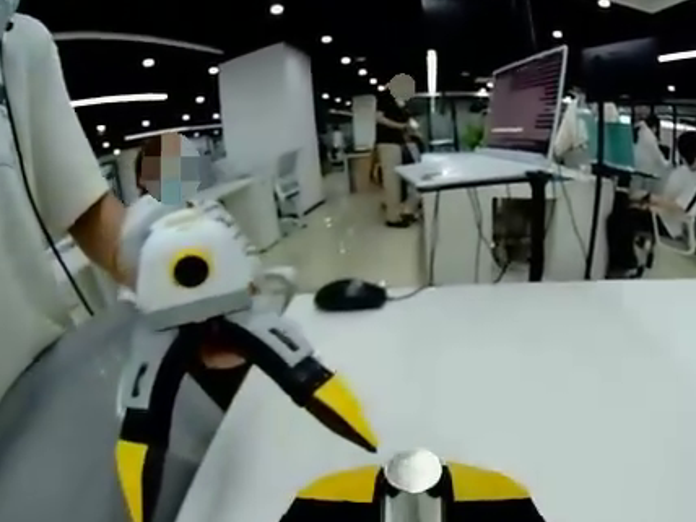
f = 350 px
spatial distance the spot at <656, 113> to the held pin at <413, 516> (m): 5.852
spatial distance the spot at <568, 517> to the spot at <145, 509> (m): 0.269
spatial distance the spot at <298, 343> to the spot at <568, 363> (m): 0.297
spatial distance the spot at <267, 96> to the spot at <626, 392> (m): 4.582
the held pin at <413, 516> z distance from camera (m): 0.097
the spot at <298, 343> depth (m): 0.212
